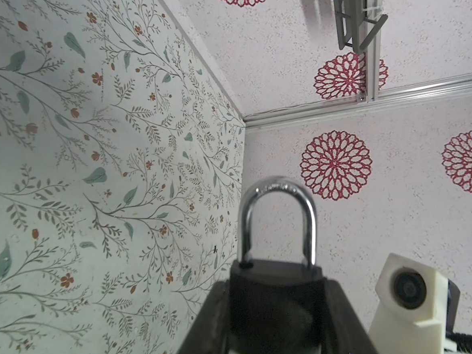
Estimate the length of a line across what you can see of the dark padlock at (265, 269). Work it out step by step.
Real size ≈ 3.0 cm
Endpoints: (230, 269), (321, 271)
Size in pixels = √((321 − 230)² + (271 − 269)²) = 91 px
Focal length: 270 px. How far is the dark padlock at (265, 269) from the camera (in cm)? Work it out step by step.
Distance from the camera = focal length × real size ÷ size in pixels = 270 × 3.0 ÷ 91 = 8.9 cm
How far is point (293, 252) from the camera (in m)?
0.72
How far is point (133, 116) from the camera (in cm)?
43.0
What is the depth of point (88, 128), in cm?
35.4
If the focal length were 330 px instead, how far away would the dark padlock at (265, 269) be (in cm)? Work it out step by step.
Distance from the camera = focal length × real size ÷ size in pixels = 330 × 3.0 ÷ 91 = 10.9 cm
